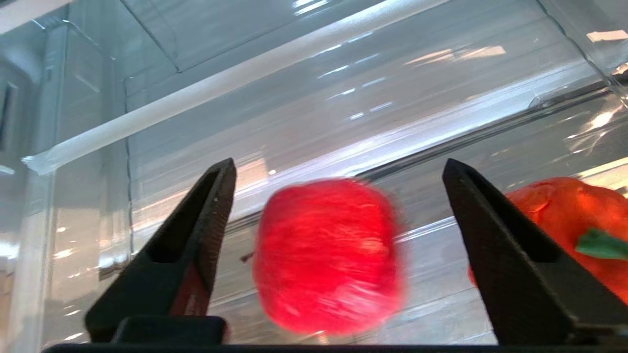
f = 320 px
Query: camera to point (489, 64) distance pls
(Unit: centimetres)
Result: 23.5
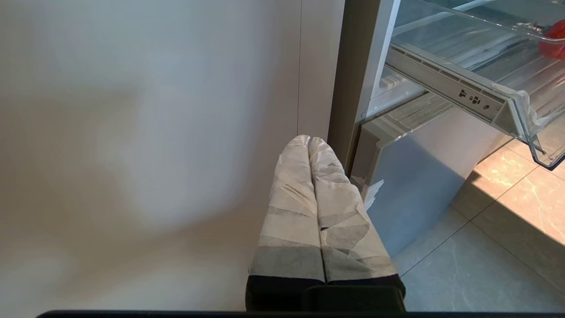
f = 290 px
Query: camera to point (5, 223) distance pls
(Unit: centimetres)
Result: 24.8
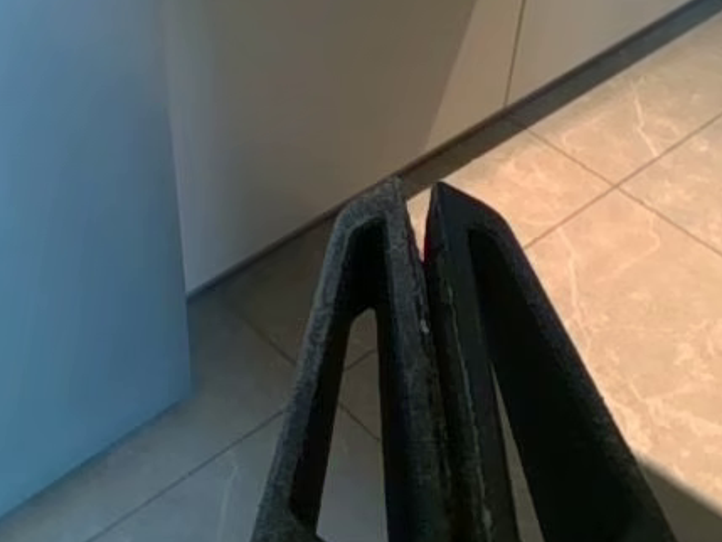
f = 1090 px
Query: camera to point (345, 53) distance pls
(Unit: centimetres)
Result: 126.5
